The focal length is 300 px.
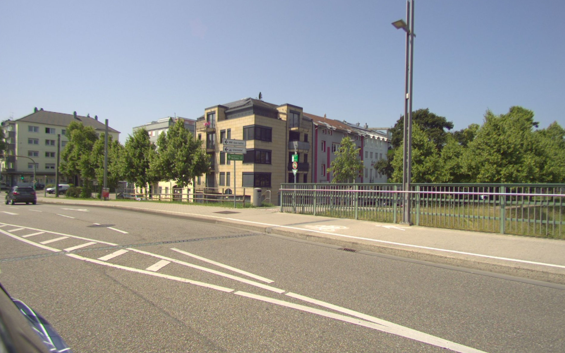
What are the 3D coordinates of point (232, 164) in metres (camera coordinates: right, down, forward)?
(-6.22, -1.43, 36.94)

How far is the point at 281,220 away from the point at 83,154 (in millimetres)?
44787

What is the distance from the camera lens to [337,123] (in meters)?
54.9

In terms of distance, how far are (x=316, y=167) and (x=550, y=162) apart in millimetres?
24471

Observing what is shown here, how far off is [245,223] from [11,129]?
85.9 metres

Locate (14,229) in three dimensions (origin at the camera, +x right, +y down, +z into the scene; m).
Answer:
(-8.55, 1.65, 9.38)

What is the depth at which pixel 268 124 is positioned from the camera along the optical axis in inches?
1408

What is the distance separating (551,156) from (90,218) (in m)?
37.2

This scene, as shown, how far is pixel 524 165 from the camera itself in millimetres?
23920

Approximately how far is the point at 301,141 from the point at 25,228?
109 feet

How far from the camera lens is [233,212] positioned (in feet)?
46.9

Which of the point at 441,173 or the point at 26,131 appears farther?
the point at 26,131

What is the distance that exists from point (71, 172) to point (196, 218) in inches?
1691

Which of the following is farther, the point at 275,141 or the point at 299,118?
the point at 299,118

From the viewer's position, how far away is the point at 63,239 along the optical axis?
25.2ft

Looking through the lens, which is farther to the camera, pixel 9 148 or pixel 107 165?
pixel 9 148

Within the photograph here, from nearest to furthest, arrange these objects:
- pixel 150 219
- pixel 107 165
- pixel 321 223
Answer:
pixel 321 223 → pixel 150 219 → pixel 107 165

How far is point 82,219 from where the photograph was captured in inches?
493

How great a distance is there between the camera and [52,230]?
9302 millimetres

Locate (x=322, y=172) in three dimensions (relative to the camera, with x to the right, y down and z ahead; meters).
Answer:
(5.93, -0.64, 44.04)

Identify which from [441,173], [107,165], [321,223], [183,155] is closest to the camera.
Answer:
[321,223]

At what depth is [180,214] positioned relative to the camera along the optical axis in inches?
545

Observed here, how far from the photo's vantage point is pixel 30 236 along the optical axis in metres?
8.07
